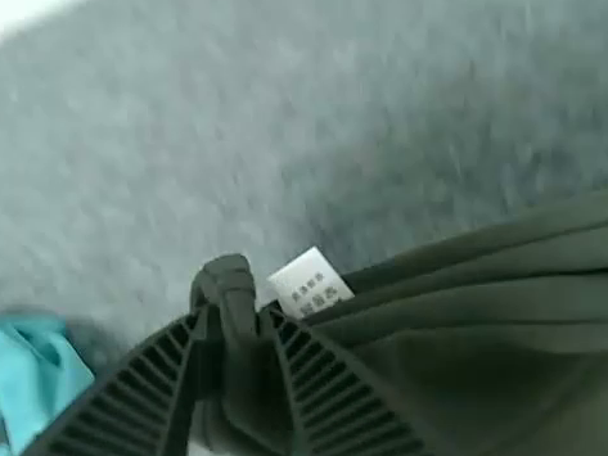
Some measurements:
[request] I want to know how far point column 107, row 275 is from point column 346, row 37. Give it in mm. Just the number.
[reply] 219
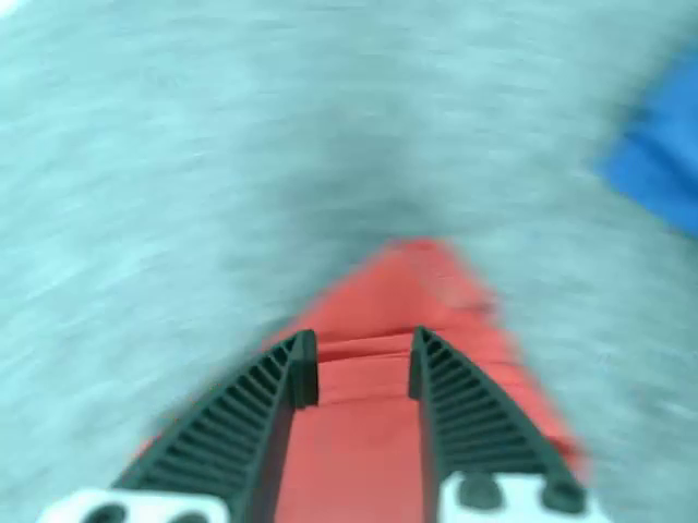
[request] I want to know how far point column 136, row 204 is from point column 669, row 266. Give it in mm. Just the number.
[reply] 267
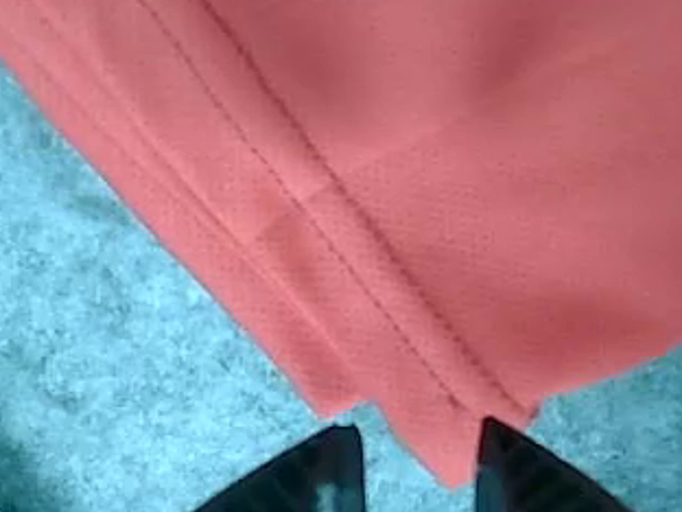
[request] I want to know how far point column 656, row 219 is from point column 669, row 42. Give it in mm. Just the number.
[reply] 29
